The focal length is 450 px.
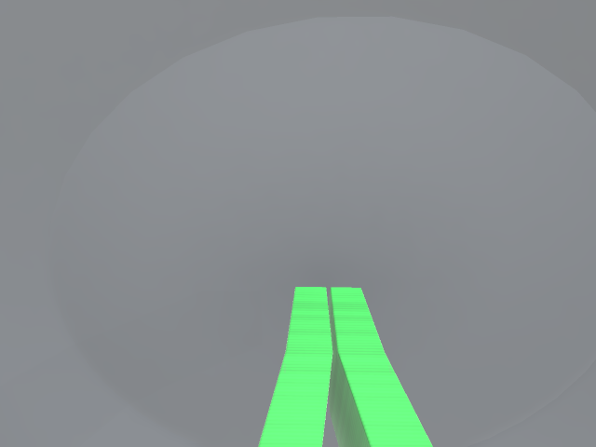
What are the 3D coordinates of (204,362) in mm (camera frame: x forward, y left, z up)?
(131, 27, -41)

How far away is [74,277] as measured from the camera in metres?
0.113

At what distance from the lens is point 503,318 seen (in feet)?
0.393

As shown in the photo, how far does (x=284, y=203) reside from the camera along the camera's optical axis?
0.101 m

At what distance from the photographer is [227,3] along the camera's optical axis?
7.7 centimetres

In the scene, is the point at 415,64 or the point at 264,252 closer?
the point at 415,64

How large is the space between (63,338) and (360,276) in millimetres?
85

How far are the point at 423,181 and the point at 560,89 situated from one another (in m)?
0.030

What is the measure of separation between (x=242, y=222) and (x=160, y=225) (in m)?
0.019

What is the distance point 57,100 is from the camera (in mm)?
86

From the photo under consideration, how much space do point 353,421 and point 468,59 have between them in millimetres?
68

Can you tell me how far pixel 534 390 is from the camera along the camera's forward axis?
13.6 cm

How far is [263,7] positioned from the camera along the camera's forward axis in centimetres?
7.8

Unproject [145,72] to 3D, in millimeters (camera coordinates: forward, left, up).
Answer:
(85, 29, 29)

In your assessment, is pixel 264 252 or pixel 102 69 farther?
pixel 264 252

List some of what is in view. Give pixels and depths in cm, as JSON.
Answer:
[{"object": "plate", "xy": [264, 169], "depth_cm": 9.6}]

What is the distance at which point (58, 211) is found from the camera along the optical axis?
0.103 metres
